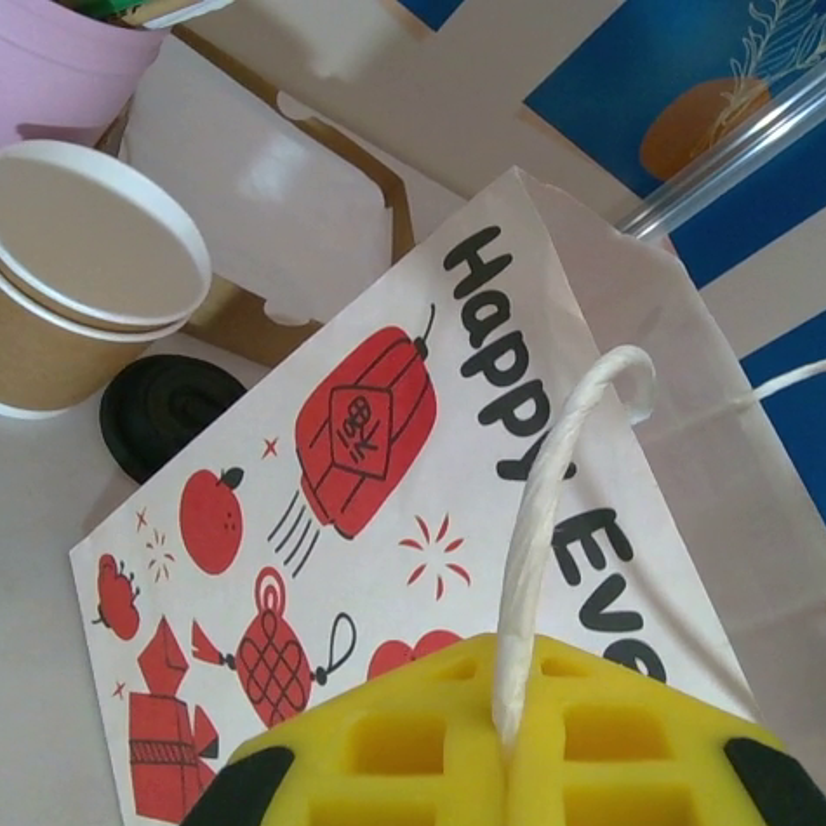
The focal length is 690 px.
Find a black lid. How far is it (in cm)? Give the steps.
Position in the image: (162, 399)
Edge pixels: (107, 449), (206, 361)
Span in pixels = sqrt((206 - 107)^2 + (449 - 361)^2) = 132 px
Physical span ≈ 7.3 cm
Depth = focal length * physical span / span in pixels = 690 * 7.3 / 132 = 38.2 cm
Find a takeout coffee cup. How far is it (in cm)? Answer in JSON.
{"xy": [86, 235], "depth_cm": 26.7}
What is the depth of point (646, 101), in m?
0.754
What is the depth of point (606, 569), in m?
0.145
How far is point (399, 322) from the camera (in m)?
0.187
